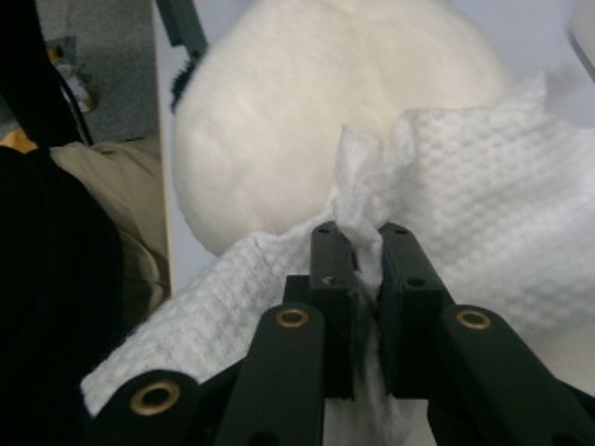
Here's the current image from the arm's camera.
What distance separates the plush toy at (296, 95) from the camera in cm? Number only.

13.1

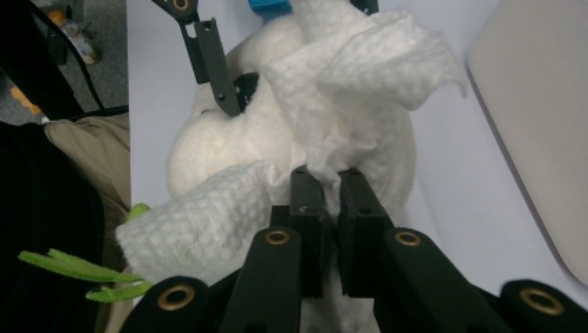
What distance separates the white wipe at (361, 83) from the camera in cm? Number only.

9.8

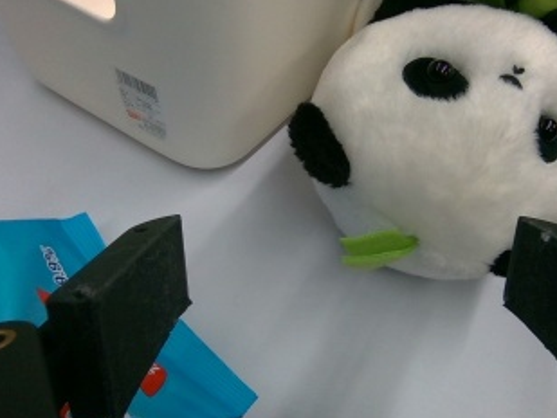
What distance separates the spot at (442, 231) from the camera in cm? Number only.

15.1

